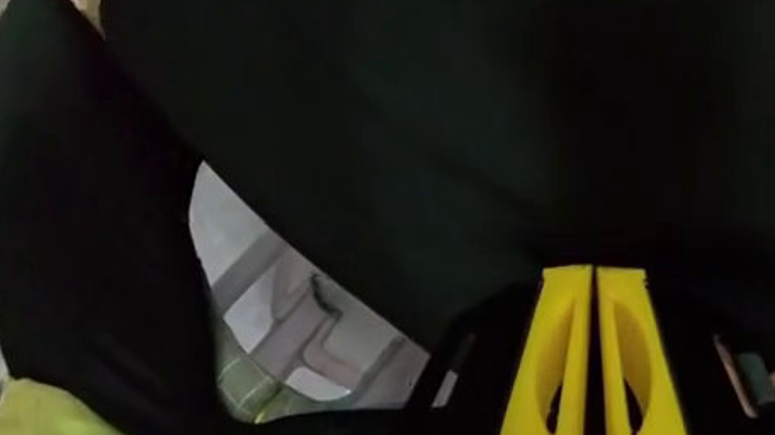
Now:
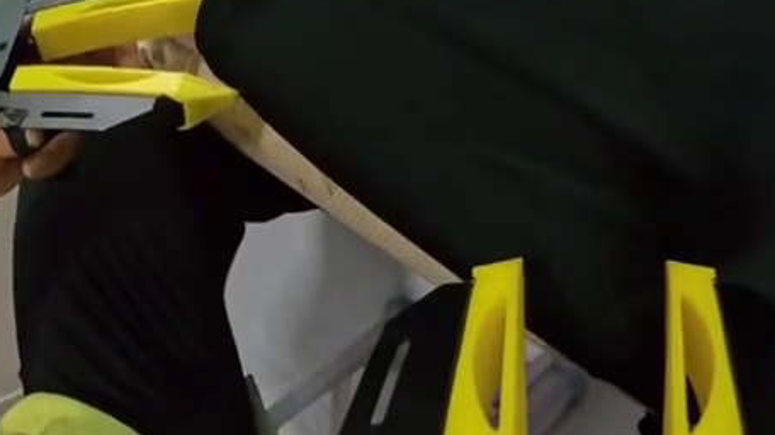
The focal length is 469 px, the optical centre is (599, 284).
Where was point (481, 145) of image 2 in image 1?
[462, 267]
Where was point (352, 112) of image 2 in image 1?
[310, 190]
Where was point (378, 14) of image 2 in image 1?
[333, 78]
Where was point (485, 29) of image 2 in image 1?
[473, 146]
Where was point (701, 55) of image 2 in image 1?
[717, 251]
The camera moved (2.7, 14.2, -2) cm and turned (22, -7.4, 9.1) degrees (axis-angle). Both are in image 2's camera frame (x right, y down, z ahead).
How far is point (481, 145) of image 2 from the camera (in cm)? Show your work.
Same point in image 1: (462, 267)
Lens distortion: small
Without the rotation = (462, 267) rotated by (-22, 7.4, -9.1) degrees = (533, 470)
Shift in y = 470 - 145 = 325 px
Pixels from centre = 470 - 284 = 186 px
Depth = (focal length * move down - pixels from centre * move ahead) / shift = (469 * 14.2 - 186 * (-2)) / 325 = (6659.8 - (-372)) / 325 = 7031.8 / 325 = 21.6 cm
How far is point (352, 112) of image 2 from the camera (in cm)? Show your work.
Same point in image 1: (310, 190)
Lens distortion: too large to triangulate
Depth by eye ≈ 22.0 cm
